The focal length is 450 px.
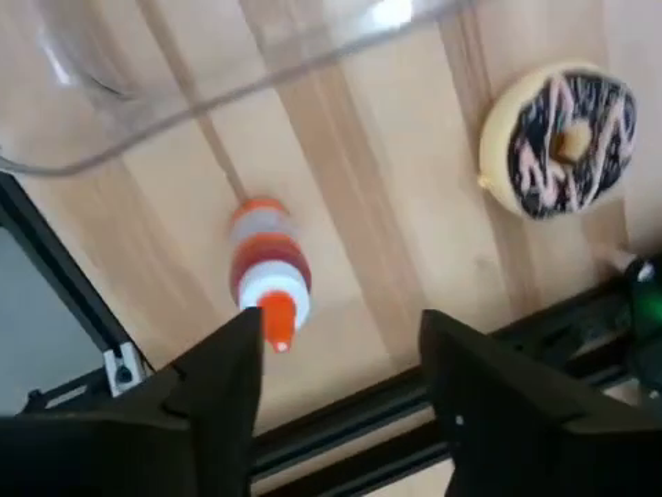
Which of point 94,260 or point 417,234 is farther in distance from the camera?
point 417,234

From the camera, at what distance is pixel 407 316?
302mm

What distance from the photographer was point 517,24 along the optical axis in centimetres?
24.4

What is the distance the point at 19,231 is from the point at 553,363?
33.5 centimetres

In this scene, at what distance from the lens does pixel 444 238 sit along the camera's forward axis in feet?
0.934

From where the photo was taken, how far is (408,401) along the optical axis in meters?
0.310

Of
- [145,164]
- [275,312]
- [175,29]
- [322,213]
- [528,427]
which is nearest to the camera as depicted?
[528,427]

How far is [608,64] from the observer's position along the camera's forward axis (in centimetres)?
26.3

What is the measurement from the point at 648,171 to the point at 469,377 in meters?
0.286

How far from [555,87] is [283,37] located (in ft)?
0.454

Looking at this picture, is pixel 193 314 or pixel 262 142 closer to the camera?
pixel 262 142

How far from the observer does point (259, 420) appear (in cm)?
31.2

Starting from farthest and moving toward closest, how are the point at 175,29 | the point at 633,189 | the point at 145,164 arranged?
the point at 633,189 → the point at 145,164 → the point at 175,29

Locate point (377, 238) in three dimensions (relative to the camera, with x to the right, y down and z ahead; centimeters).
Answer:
(2.7, -0.6, 27.6)

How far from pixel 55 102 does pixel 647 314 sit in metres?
0.371

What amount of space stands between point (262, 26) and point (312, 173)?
7.8cm

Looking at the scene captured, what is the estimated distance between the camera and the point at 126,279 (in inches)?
9.99

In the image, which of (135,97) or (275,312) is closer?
(275,312)

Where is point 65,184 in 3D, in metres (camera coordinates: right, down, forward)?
(-0.141, -0.034, 0.228)

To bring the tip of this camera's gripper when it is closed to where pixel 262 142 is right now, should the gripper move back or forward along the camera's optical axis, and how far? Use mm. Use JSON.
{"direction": "forward", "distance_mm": 131}

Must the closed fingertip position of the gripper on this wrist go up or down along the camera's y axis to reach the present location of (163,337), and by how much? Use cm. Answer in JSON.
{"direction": "down", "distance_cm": 3.6}

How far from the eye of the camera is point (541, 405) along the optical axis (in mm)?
64

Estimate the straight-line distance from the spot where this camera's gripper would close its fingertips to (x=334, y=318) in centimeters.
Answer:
18.4

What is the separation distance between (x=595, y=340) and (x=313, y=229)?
0.214 meters

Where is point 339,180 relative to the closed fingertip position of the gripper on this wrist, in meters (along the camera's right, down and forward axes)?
(0.001, -0.058, 0.147)

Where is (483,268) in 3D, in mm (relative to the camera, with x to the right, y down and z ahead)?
(98, 13, 299)

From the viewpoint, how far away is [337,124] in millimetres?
245
